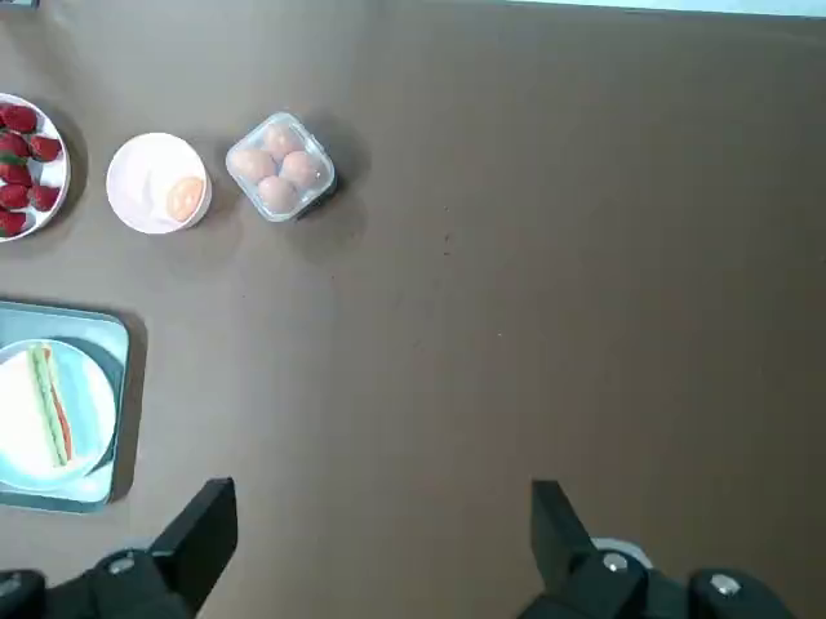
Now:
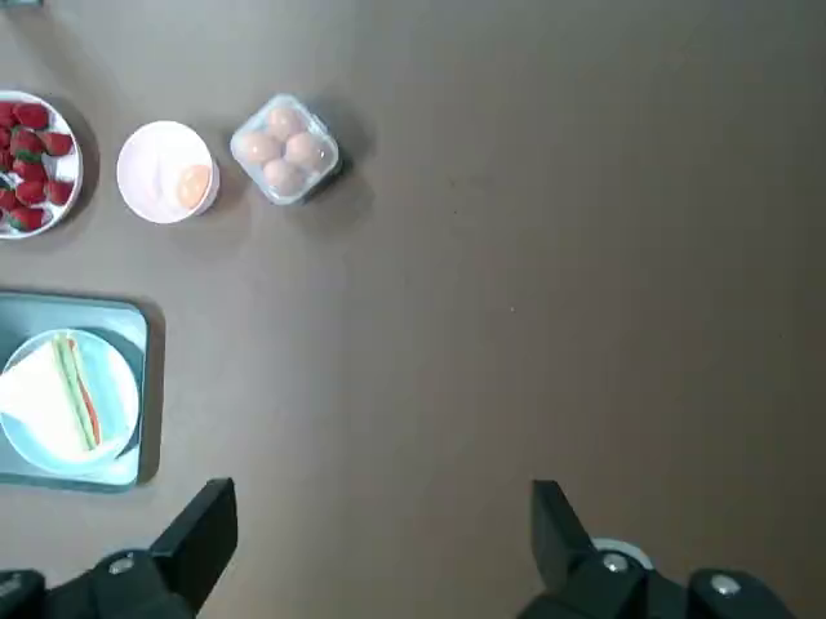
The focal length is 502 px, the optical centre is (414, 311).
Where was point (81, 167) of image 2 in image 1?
[69, 173]
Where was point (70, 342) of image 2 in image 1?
[46, 352]
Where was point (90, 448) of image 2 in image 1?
[61, 463]
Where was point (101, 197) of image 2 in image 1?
[87, 205]
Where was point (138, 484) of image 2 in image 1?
[110, 501]
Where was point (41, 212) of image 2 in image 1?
[23, 216]
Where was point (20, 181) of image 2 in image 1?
[3, 184]
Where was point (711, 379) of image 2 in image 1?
[691, 410]
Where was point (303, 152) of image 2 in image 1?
[299, 171]
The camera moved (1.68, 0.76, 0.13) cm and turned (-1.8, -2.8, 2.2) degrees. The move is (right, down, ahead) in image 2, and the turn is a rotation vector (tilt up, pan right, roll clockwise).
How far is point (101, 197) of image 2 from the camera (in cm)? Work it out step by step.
Same point in image 1: (87, 205)
Lens distortion: small
Corrected for the turn = (87, 205) rotated by (1.8, 2.8, -2.2) degrees = (115, 204)
Disparity in x = 115 - 101 = 14 px
Pixels from centre = 115 - 414 = -299 px
Depth = (focal length × move right - pixels from centre × move ahead) / disparity = (502 × 1.68 - (-299) × 0.13) / 14 = (843.36 - (-38.87)) / 14 = 882.23 / 14 = 63.0 cm
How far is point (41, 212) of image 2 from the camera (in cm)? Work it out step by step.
Same point in image 1: (23, 216)
Lens distortion: small
Corrected for the turn = (23, 216) rotated by (1.8, 2.8, -2.2) degrees = (55, 217)
Disparity in x = 55 - 41 = 14 px
Pixels from centre = 55 - 414 = -359 px
Depth = (focal length × move right - pixels from centre × move ahead) / disparity = (502 × 1.68 - (-359) × 0.13) / 14 = (843.36 - (-46.67)) / 14 = 890.03 / 14 = 63.6 cm
